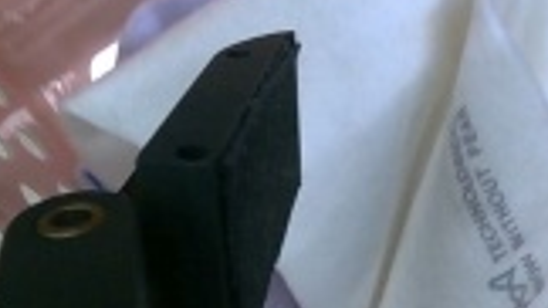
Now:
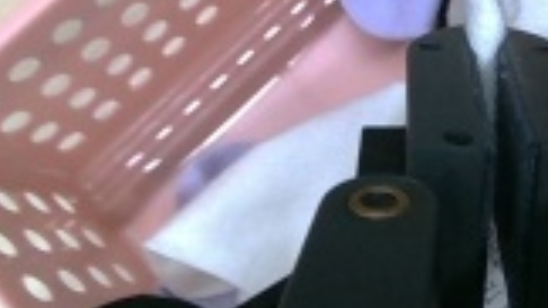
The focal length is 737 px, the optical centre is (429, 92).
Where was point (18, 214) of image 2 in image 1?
out of view
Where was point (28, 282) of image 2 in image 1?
out of view
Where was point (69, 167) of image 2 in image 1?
out of view
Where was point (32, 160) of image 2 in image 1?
out of view
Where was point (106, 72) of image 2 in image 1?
out of view
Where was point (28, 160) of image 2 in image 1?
out of view
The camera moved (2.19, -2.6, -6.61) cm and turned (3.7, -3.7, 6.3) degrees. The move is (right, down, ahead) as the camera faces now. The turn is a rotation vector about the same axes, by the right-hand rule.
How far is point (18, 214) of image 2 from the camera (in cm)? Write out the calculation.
In image 1: out of view, so can't triangulate
Estimated depth ~ 20.4 cm
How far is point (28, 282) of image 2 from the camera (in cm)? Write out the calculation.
In image 1: out of view, so can't triangulate
Estimated depth ~ 18.3 cm
